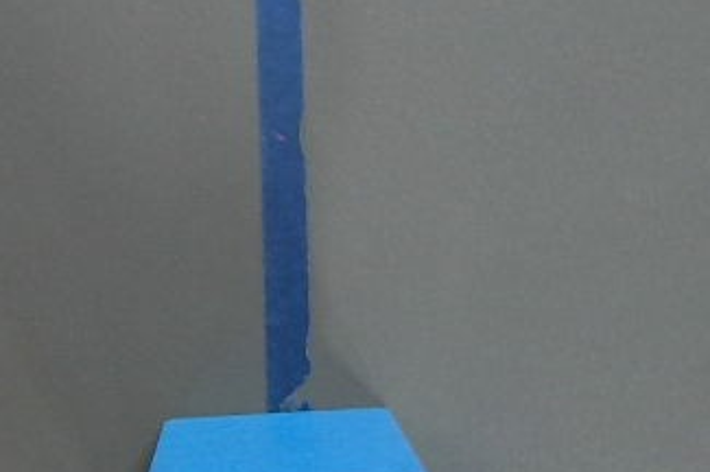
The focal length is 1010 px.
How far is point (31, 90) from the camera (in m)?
0.227
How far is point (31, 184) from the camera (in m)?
0.227
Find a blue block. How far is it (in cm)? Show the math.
Position in the image: (350, 446)
Edges: (155, 452), (408, 446)
Size in the image = sqrt((408 - 155)^2 + (452 - 446)^2) = 253 px
Actual size: about 4.8 cm
Distance = focal length * actual size / size in the image = 1010 * 4.8 / 253 = 19.2 cm
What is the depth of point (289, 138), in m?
0.225
